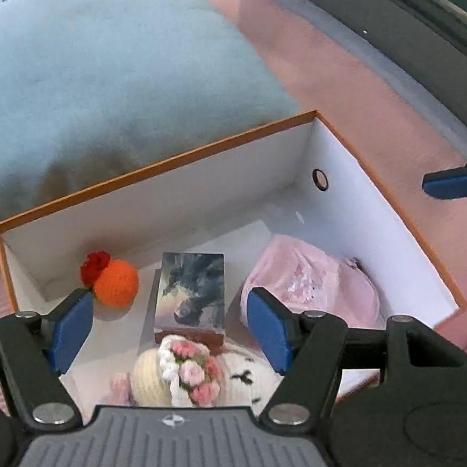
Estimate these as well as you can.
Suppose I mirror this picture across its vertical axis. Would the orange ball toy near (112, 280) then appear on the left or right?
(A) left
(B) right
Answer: B
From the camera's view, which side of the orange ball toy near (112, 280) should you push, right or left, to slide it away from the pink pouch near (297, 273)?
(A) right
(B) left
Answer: A
